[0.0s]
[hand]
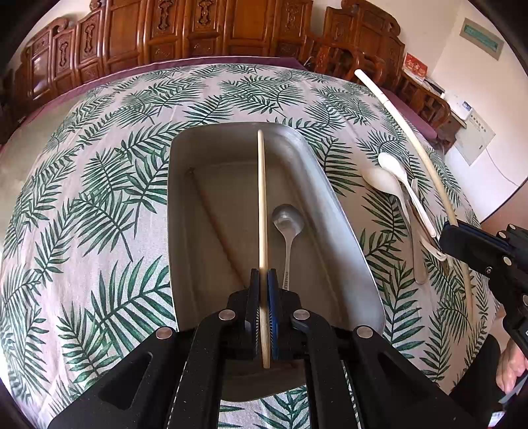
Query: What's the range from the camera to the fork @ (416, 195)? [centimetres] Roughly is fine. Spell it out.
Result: Twenty-five centimetres.
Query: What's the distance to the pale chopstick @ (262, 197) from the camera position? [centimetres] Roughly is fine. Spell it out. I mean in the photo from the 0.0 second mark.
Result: Fifteen centimetres.
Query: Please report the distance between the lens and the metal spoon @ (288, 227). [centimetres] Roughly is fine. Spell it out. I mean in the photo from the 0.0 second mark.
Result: Nineteen centimetres.
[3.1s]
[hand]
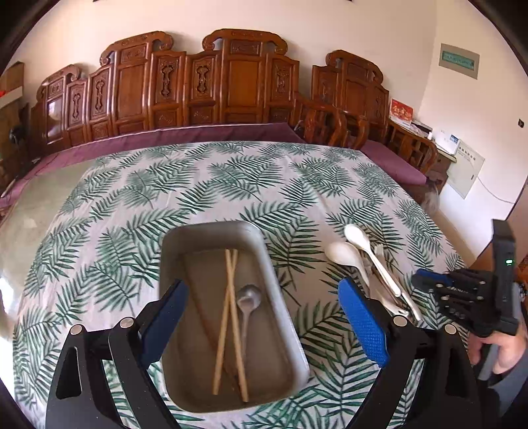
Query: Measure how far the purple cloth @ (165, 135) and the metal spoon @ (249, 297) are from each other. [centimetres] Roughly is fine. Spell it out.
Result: One hundred centimetres.
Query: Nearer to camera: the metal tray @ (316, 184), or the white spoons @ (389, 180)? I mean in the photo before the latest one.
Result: The metal tray.
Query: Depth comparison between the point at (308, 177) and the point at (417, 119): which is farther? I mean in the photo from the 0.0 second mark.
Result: The point at (417, 119).
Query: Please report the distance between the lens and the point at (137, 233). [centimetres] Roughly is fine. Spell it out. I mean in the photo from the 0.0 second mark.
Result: Sixteen centimetres.
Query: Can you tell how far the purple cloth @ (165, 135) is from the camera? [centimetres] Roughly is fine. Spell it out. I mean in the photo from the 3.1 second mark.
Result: Ninety centimetres.
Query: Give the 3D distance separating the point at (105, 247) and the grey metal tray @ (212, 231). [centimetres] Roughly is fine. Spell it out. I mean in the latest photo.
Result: Nineteen centimetres.
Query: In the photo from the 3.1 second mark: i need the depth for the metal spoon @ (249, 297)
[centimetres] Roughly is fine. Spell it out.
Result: Twenty-three centimetres.
